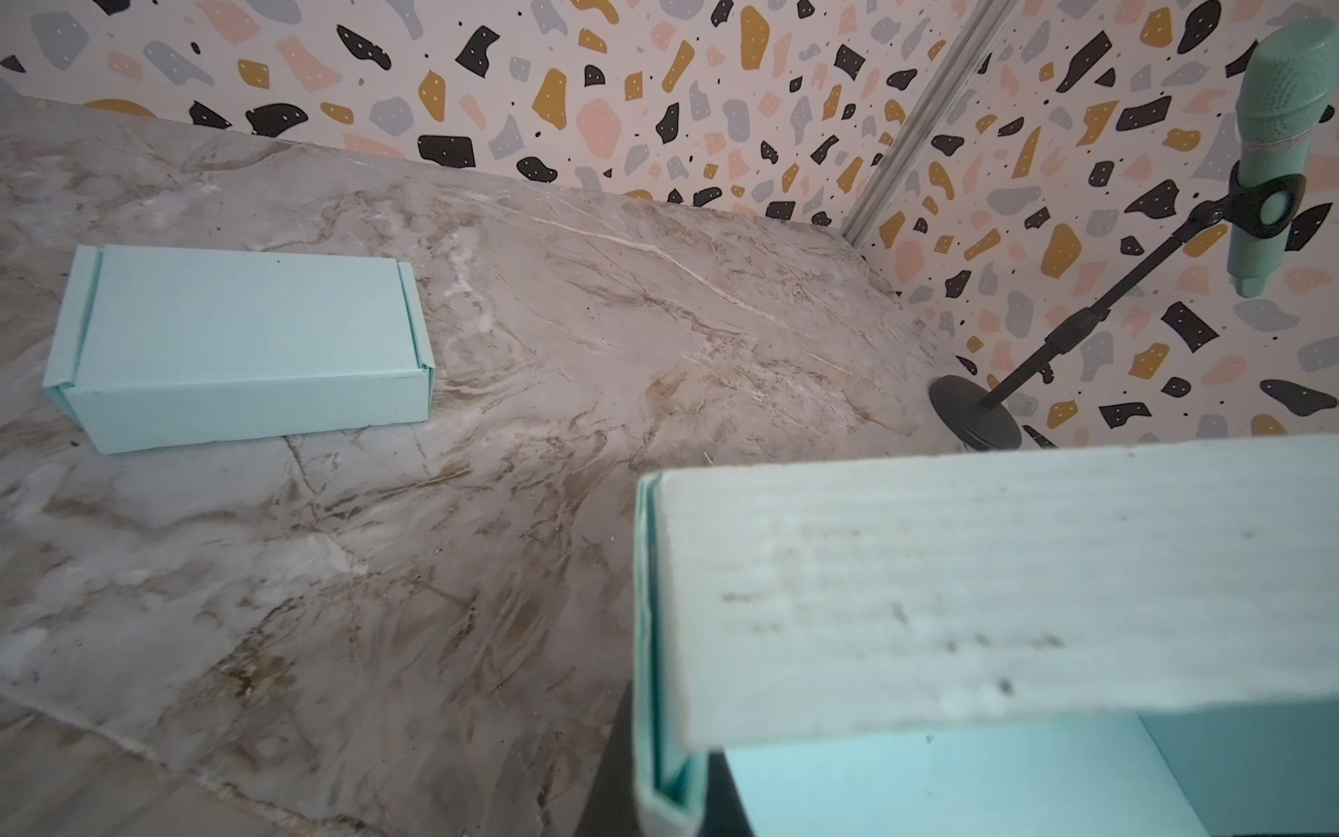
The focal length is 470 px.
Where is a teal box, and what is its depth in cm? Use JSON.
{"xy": [202, 344], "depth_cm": 24.3}
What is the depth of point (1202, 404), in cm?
53.1
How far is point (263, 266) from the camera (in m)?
0.285
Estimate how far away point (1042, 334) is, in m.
0.649
